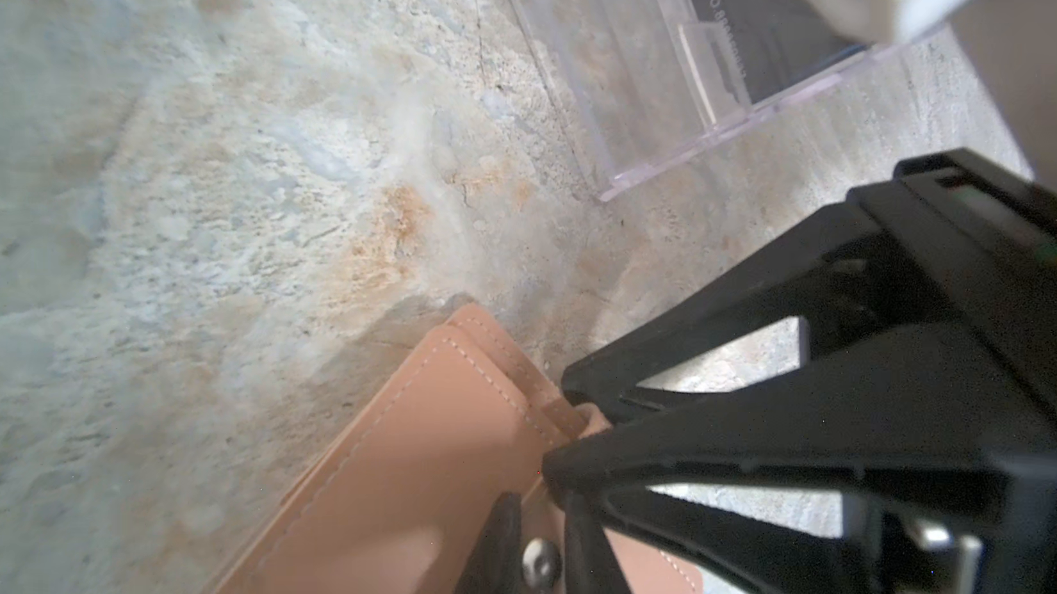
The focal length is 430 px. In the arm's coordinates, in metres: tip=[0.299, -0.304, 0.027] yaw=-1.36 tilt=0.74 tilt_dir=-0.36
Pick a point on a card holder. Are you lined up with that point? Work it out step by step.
Card holder: at (414, 491)
Spot straight below the gripper: (529, 503)
Error right in the picture ≈ -0.024 m
Error up in the picture ≈ 0.005 m
Picture right, in the arm's axes = (cos(yaw), sin(yaw)) = (cos(-1.36), sin(-1.36)) = (0.209, -0.978)
Picture up, in the arm's axes = (-sin(yaw), cos(yaw)) = (0.978, 0.209)
Move = error right · picture right + error up · picture up = -0.024 · (0.209, -0.978) + 0.005 · (0.978, 0.209) = (0.000, 0.025) m
Goal = tip + move = (0.299, -0.304) + (0.000, 0.025) = (0.299, -0.279) m
Distance to move = √(0.000² + 0.025²) = 0.025 m
Lined up (within 0.02 m)? 0.025 ≥ 0.02, so no
